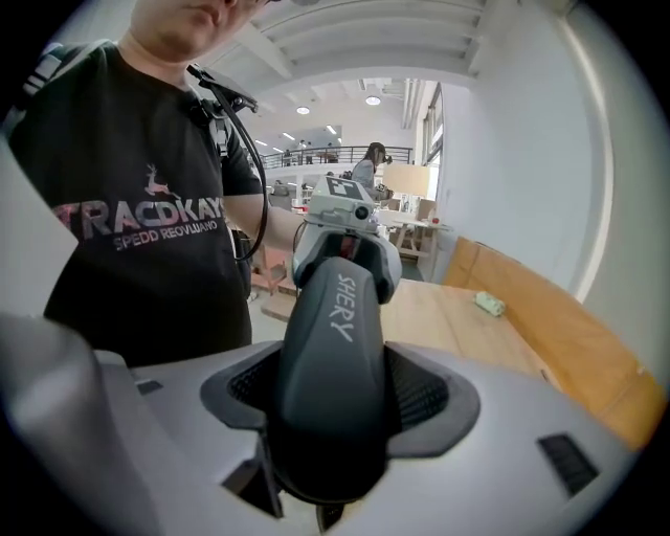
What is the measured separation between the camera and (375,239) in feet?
0.638

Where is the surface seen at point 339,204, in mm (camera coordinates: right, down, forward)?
(6, -81, 207)

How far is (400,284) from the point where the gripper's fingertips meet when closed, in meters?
0.841

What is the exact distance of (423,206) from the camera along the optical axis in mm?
2208

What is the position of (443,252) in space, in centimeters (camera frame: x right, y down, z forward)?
(111.9, -12.2, 145.3)

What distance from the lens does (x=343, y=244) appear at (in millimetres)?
207

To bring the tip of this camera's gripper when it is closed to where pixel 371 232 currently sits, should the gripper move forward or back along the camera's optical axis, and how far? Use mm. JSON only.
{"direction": "forward", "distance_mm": 103}

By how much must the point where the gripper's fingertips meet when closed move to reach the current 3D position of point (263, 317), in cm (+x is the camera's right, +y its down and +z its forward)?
(-73.2, 49.3, 139.1)

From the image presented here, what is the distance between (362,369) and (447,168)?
2.700 m

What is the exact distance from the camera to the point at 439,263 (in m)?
1.484

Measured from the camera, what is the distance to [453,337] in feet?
1.565

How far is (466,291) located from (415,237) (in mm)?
1542

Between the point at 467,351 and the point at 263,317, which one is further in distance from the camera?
the point at 263,317

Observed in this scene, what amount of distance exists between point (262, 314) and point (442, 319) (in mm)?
1580

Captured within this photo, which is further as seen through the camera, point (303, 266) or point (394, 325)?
point (394, 325)

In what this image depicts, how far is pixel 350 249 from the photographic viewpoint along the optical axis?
0.694 feet

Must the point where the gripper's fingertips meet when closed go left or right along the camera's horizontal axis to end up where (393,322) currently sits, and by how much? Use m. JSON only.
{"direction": "right", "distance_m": 0.228}

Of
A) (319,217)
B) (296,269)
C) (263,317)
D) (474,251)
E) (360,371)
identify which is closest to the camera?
(360,371)

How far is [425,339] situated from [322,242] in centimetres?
53.5

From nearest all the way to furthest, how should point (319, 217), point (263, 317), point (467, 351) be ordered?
1. point (319, 217)
2. point (467, 351)
3. point (263, 317)

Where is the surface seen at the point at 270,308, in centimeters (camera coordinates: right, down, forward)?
(-67.7, 45.8, 155.8)

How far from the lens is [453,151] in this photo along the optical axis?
1.509m

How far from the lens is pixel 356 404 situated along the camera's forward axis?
2.49 inches

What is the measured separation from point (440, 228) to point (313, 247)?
1.554 metres

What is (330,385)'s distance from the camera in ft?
0.224

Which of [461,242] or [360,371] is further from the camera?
[461,242]

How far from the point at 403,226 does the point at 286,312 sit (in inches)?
58.59
